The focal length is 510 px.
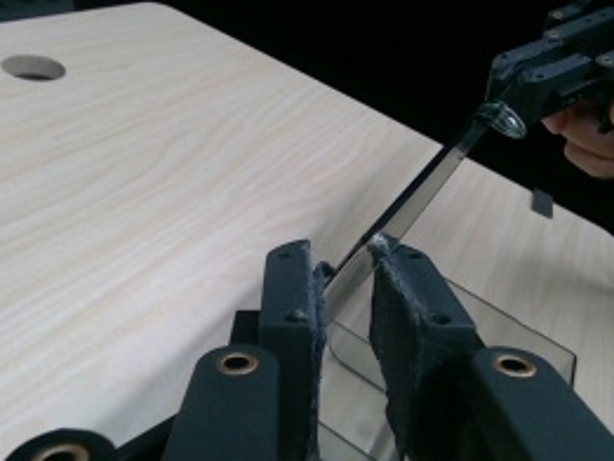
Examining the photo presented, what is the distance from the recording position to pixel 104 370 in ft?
0.792

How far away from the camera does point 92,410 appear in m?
0.225

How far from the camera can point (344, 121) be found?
53.2cm

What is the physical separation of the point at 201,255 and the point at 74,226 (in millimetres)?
78

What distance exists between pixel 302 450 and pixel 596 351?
14.12 inches

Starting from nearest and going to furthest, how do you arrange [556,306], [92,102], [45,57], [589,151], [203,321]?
[203,321] < [589,151] < [556,306] < [92,102] < [45,57]

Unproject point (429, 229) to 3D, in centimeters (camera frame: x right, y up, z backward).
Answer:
(10.0, 0.1, -42.2)

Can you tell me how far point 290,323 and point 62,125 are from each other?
36.9 centimetres

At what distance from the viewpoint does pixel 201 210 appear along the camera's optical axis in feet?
1.166

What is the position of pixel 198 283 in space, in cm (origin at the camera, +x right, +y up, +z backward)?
(-6.5, -3.2, -30.2)

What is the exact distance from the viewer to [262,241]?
0.350 m

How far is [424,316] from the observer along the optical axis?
0.256 feet

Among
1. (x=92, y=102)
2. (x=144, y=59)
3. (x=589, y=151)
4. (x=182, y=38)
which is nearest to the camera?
(x=589, y=151)

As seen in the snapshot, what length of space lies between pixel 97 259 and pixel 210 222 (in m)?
0.081

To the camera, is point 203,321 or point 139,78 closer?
point 203,321

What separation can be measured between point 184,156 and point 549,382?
0.367 meters

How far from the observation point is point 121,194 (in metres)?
0.344

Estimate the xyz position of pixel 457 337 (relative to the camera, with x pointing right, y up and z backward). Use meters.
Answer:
(0.022, -0.016, -0.075)

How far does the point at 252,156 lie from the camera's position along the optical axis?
42.9 cm

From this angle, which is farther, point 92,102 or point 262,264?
point 92,102

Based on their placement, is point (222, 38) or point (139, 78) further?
point (222, 38)

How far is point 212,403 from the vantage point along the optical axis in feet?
0.200

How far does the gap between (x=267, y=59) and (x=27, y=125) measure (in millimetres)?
298
